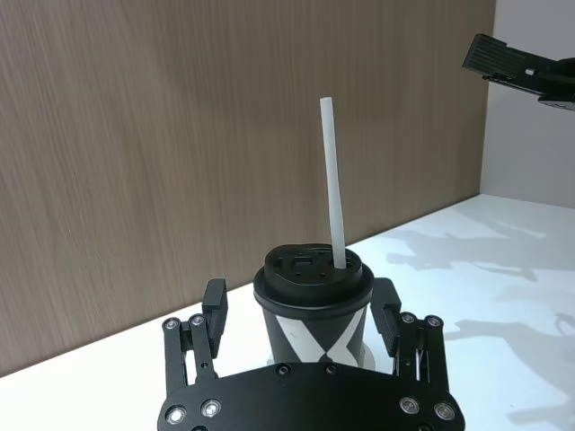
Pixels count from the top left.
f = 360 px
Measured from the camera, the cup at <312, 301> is 23 cm away.
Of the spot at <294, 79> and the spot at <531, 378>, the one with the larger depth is the spot at <294, 79>.
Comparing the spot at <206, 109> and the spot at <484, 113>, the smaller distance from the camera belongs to the spot at <206, 109>.
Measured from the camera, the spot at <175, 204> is 38 cm away.
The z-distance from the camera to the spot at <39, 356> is 34 cm.
